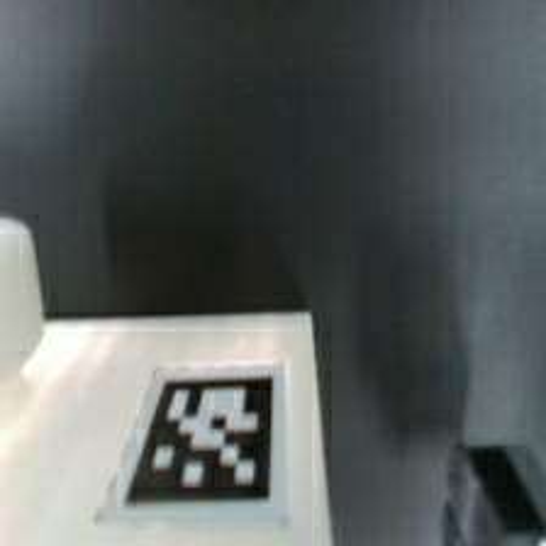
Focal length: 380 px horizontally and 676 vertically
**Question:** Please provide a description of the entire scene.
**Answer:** A white, flat-topped object occupies the lower left, bearing a square black-and-white fiducial marker, with a rounded white object at the left edge. The rest of the view is largely a plain dark grey surface with soft shadows. A blurry grey and black item is partly visible in the lower right corner.

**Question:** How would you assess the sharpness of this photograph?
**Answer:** The photograph is rather soft and blurry.

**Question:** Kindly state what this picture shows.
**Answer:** The picture shows a white surface carrying a black-and-white square marker, set against a dark grey background.

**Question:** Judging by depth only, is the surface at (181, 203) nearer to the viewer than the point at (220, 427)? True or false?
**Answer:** false

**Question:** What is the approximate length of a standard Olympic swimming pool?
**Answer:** A standard Olympic swimming pool is 50 metres long.

